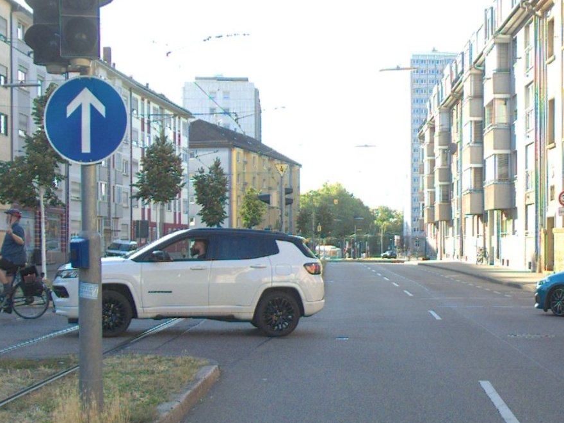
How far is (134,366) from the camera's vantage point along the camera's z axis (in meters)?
11.8

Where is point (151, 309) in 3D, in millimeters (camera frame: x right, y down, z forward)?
(-2029, 1461, 16322)

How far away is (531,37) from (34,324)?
115ft

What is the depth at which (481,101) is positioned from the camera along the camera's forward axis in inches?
2472

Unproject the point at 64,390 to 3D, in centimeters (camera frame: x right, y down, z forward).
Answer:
(-210, 165, 1017)

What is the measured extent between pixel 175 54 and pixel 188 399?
15305 mm

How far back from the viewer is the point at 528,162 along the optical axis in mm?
48462

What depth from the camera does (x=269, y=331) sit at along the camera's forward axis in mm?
17408

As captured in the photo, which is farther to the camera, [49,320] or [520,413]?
[49,320]

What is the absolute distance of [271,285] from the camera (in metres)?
16.5

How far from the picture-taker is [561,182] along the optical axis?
41.3 meters

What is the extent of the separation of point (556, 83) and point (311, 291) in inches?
1116

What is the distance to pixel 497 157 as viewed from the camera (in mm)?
53242

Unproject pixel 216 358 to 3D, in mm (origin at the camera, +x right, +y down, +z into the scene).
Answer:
(-828, 1788, 13276)

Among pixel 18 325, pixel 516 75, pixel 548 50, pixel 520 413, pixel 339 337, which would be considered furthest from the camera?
pixel 516 75

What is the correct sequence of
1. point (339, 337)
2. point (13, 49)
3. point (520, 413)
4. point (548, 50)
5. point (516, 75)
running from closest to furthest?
1. point (520, 413)
2. point (339, 337)
3. point (548, 50)
4. point (516, 75)
5. point (13, 49)

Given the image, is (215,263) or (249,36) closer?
(215,263)

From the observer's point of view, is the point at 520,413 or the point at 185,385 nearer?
the point at 520,413

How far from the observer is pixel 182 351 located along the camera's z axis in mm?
14245

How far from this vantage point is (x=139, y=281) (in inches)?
638

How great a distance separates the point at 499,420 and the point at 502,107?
49173mm

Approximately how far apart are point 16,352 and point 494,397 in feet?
22.7

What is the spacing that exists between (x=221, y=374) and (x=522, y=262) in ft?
132
